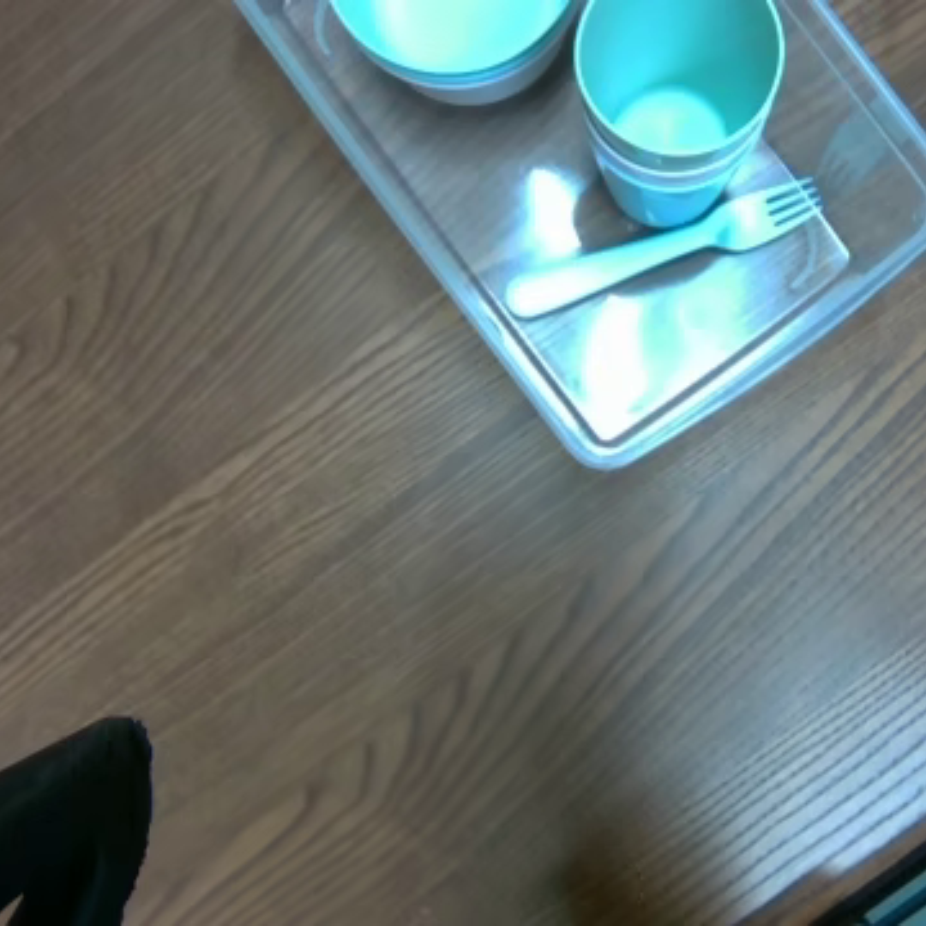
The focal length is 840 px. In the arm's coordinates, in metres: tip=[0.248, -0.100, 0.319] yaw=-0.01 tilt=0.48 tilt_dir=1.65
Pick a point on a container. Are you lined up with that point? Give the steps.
Container: pixel (626, 363)
Spot straight below the gripper: (589, 547)
Offset right in the picture ≈ 0.017 m
Offset up in the picture ≈ 0.093 m
Picture right, in the arm's axes = (cos(yaw), sin(yaw)) = (cos(-0.01), sin(-0.01)) = (1.000, -0.010)
Picture up, in the arm's axes = (-sin(yaw), cos(yaw)) = (0.010, 1.000)
Move = offset right × picture right + offset up × picture up = 0.017 × (1.000, -0.010) + 0.093 × (0.010, 1.000) = (0.018, 0.093) m
Target = tip + move = (0.248, -0.100) + (0.018, 0.093) = (0.266, -0.007) m
Distance to move = √(0.018² + 0.093²) = 0.095 m
Lined up (within 0.02 m)? 0.095 ≥ 0.02, so no
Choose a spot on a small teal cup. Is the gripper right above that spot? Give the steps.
Small teal cup: pixel (677, 60)
Spot straight below the gripper: (589, 547)
Offset right in the picture ≈ 0.036 m
Offset up in the picture ≈ 0.214 m
Picture right, in the arm's axes = (cos(yaw), sin(yaw)) = (cos(-0.01), sin(-0.01)) = (1.000, -0.010)
Picture up, in the arm's axes = (-sin(yaw), cos(yaw)) = (0.010, 1.000)
Move = offset right × picture right + offset up × picture up = 0.036 × (1.000, -0.010) + 0.214 × (0.010, 1.000) = (0.038, 0.214) m
Target = tip + move = (0.248, -0.100) + (0.038, 0.214) = (0.286, 0.114) m
Distance to move = √(0.038² + 0.214²) = 0.217 m
Lined up (within 0.02 m)? 0.217 ≥ 0.02, so no
